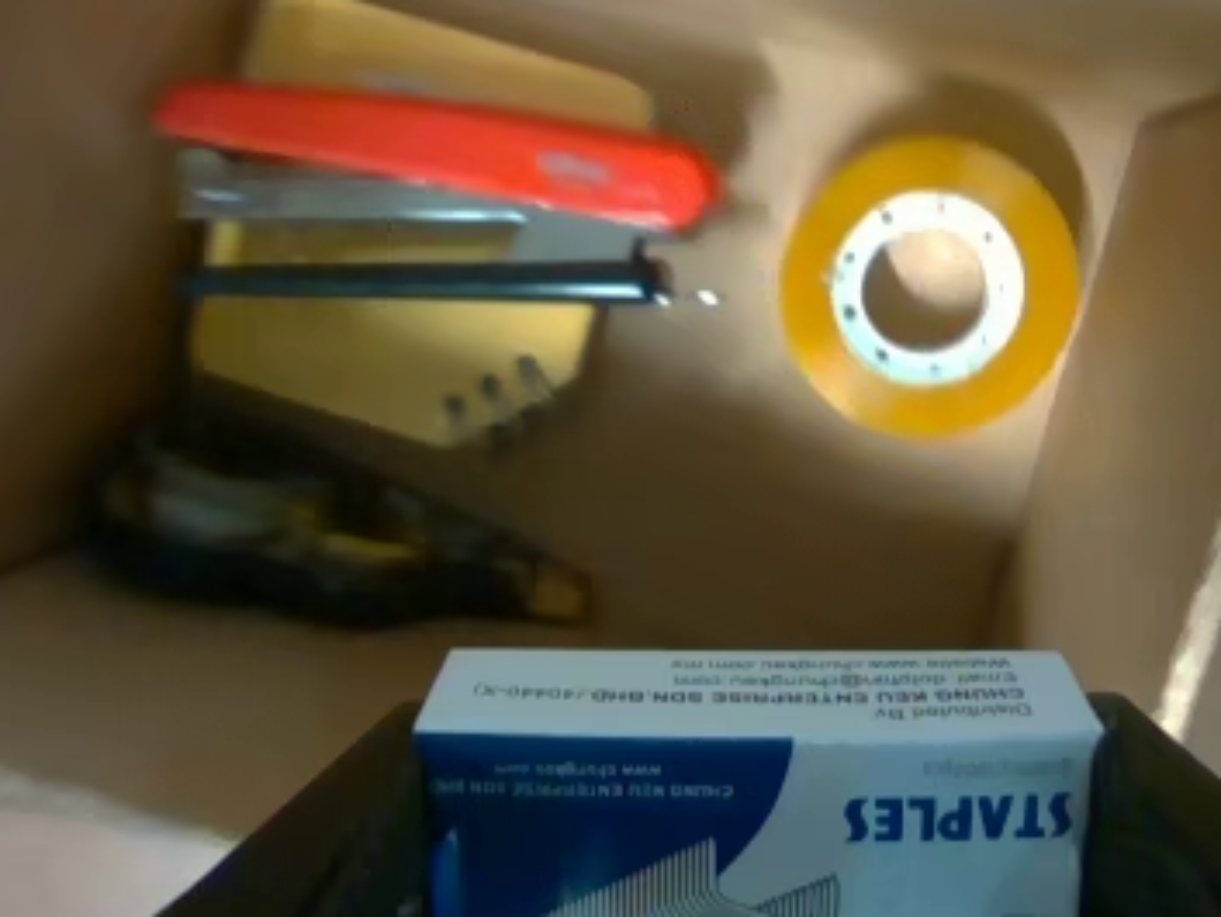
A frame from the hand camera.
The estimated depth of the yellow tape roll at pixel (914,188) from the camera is 8.2 inches.
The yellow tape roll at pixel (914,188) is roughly 2.2 inches across.
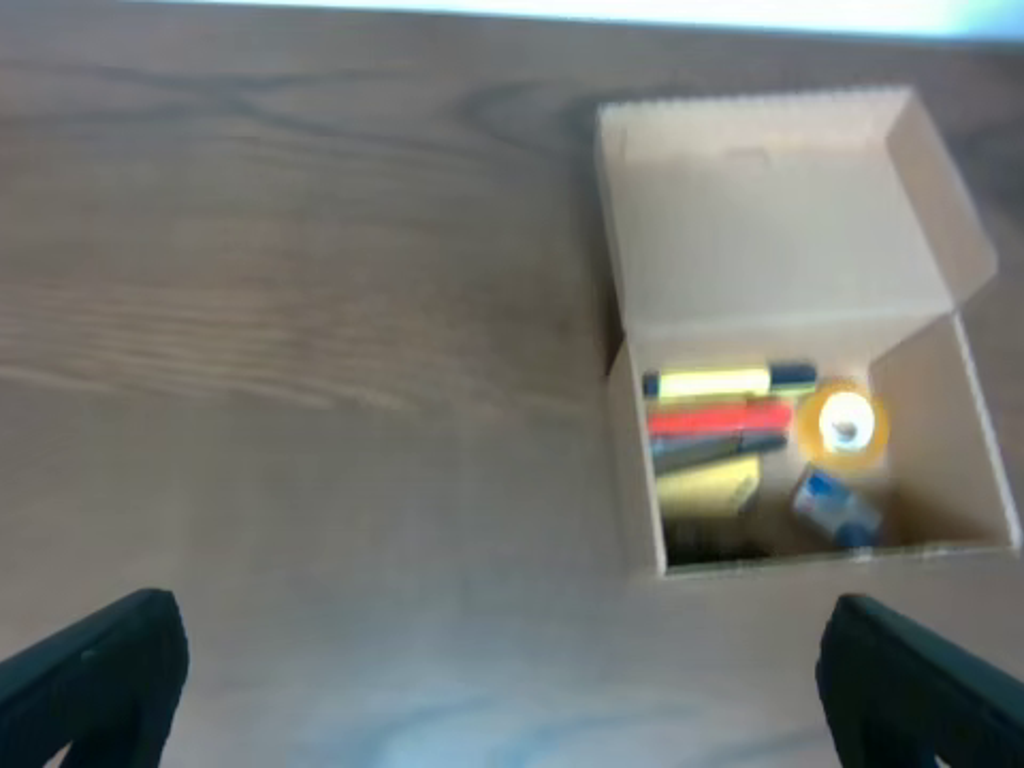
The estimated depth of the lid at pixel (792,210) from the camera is 17.0 inches.
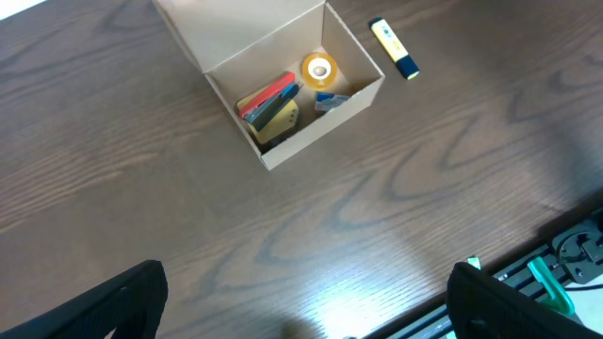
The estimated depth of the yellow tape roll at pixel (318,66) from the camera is 19.3 inches.
